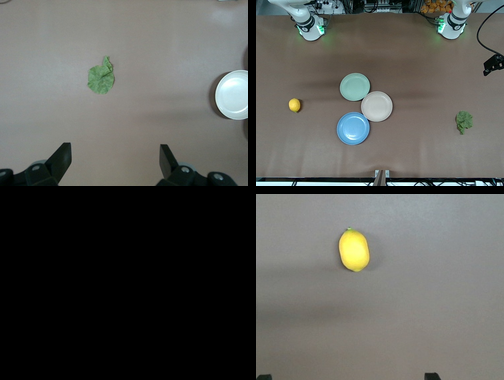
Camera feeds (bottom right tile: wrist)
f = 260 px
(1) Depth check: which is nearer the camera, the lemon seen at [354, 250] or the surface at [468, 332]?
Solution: the lemon seen at [354, 250]
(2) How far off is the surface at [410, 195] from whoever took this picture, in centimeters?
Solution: 55.3 centimeters
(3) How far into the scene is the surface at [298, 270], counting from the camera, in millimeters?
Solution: 570 millimeters
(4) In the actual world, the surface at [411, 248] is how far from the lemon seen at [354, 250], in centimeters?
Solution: 13.8 centimeters
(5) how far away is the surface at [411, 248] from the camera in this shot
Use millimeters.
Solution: 577 millimeters
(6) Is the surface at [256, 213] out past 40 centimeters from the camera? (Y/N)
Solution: Y
